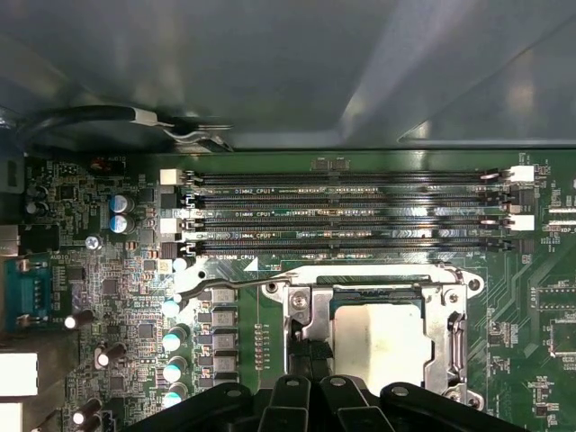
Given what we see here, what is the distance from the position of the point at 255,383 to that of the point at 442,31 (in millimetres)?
158

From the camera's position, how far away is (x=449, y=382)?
16.4 cm

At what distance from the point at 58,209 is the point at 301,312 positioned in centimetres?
12.4

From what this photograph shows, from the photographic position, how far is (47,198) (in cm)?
16.6

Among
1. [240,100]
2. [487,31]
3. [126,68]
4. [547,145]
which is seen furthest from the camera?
[547,145]

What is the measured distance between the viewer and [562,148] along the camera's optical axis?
0.168m

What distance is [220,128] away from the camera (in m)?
0.148

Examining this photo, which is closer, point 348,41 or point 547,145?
point 348,41

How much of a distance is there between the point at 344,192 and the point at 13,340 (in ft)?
0.511

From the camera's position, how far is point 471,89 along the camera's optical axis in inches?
3.82

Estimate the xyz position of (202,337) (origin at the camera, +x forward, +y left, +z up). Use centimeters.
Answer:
(16.6, 4.0, -5.5)

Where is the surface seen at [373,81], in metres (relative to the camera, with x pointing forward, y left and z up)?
(0.096, -0.023, 0.038)

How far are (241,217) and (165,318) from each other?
2.35 inches

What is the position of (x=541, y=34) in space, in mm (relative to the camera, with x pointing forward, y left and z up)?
(68, -49, 36)

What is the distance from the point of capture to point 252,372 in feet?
0.550

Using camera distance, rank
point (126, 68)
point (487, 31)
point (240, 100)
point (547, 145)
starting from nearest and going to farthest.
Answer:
point (487, 31) < point (126, 68) < point (240, 100) < point (547, 145)

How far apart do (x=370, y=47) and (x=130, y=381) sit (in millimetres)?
173

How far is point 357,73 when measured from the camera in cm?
9.2

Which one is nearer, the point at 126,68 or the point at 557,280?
the point at 126,68

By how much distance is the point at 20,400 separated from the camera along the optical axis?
0.456 feet

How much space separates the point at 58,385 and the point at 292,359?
10.8 centimetres

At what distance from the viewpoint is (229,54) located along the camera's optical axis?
0.277ft

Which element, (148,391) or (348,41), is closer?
(348,41)
